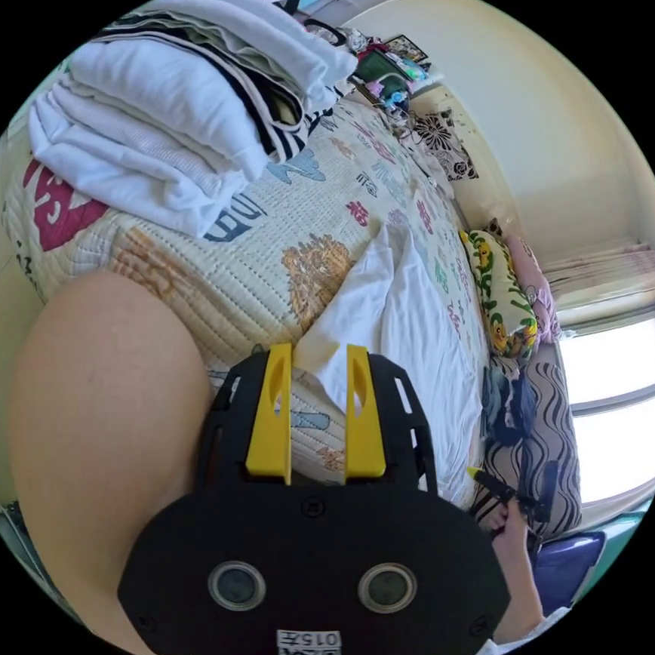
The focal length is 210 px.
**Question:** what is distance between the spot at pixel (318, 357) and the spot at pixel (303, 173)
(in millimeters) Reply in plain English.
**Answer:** As the crow flies, the spot at pixel (318, 357) to the spot at pixel (303, 173) is 282 mm.

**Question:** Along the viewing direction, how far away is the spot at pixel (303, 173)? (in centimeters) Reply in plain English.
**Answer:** From the viewpoint of this photo, the spot at pixel (303, 173) is 27.8 cm away.

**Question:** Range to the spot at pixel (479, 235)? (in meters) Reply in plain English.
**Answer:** From the lens, the spot at pixel (479, 235) is about 1.378 m away.

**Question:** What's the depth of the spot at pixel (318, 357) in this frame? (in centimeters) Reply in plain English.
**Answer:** The spot at pixel (318, 357) sits 18.7 cm from the camera.

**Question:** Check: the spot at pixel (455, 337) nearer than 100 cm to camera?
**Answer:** yes

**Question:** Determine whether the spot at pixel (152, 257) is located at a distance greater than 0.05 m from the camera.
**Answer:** yes

